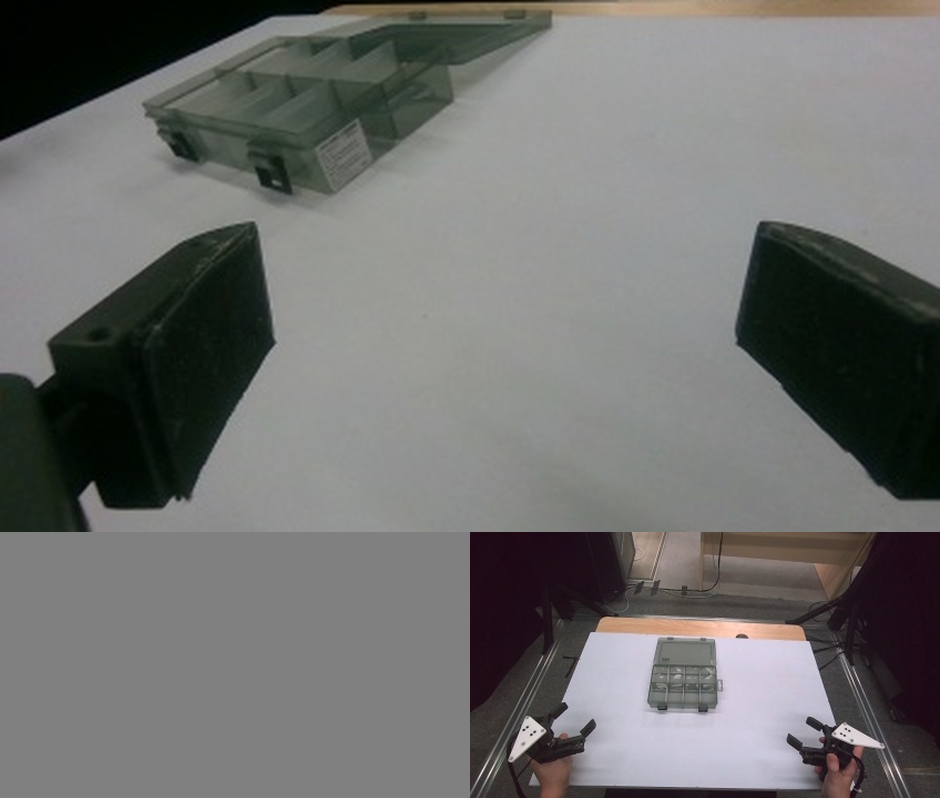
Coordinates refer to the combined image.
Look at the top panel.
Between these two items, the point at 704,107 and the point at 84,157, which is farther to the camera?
the point at 84,157

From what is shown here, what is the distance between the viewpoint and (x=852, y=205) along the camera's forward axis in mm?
206

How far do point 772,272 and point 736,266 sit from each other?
4.87 inches

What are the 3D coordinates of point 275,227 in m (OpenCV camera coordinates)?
(-0.109, -0.022, 0.293)

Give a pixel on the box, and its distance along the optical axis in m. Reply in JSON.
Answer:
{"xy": [321, 95], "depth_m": 0.334}

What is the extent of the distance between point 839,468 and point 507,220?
0.158 metres

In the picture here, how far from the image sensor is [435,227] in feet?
0.857

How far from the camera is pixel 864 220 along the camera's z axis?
199 mm

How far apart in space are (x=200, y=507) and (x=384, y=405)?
67 millimetres

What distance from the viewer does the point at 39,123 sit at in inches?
21.95

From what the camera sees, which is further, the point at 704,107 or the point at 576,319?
the point at 704,107

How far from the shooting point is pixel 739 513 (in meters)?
0.136

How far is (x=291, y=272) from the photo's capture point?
259 mm

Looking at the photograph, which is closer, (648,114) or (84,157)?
(648,114)

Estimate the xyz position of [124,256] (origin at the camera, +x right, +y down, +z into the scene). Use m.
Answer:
(-0.203, -0.006, 0.305)

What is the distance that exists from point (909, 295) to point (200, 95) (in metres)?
0.454

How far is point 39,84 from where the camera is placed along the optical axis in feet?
1.845

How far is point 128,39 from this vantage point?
0.636 m
